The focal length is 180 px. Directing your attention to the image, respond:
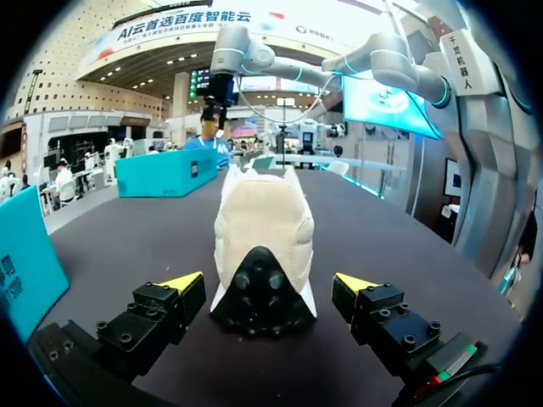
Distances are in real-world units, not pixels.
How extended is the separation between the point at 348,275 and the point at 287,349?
0.123 metres

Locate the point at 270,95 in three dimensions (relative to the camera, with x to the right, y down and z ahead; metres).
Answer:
(0.018, -4.191, 5.759)

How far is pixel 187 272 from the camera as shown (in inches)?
7.57

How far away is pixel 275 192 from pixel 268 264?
0.137ft

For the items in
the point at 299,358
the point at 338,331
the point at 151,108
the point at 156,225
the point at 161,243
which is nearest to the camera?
the point at 299,358

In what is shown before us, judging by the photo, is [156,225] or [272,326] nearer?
[272,326]

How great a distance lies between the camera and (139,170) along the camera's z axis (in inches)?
18.17

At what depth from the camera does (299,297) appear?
0.117 metres

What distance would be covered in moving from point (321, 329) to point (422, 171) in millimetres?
1956

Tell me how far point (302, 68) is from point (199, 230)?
0.701 m

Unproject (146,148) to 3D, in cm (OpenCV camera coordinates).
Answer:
(-427.4, -204.6, 491.0)

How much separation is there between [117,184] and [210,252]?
0.548 meters

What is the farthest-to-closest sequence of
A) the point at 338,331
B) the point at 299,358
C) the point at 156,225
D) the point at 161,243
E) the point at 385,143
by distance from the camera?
1. the point at 385,143
2. the point at 156,225
3. the point at 161,243
4. the point at 338,331
5. the point at 299,358

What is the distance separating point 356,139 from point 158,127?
7.432 m

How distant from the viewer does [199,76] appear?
17.720 ft

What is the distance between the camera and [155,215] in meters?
0.353

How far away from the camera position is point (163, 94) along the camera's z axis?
18.390 feet

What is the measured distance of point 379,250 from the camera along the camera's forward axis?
0.239 meters

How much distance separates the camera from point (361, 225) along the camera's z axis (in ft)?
1.079

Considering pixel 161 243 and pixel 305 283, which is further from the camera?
pixel 161 243

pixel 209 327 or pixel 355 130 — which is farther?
pixel 355 130

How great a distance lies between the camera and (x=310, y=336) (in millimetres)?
120

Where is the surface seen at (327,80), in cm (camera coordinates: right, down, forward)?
(25.2, -56.2, 61.5)
